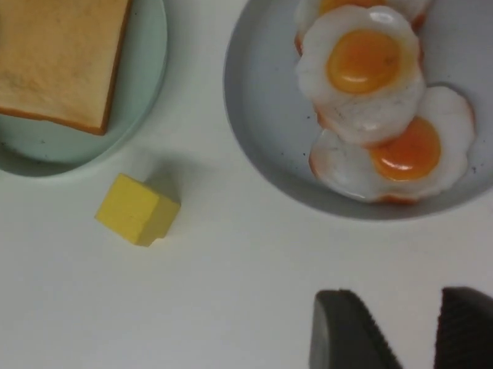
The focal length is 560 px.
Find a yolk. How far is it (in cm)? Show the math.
Position in the image: (406, 157)
Endpoints: (397, 138), (424, 176)
Size in the image = sqrt((424 - 397)^2 + (176 - 138)^2) = 47 px
True size ≈ 2.6 cm
Depth = focal length * true size / size in the image = 560 * 2.6 / 47 = 31.0 cm
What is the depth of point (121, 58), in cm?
40.9
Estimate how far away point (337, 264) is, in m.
0.33
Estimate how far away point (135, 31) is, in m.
0.41
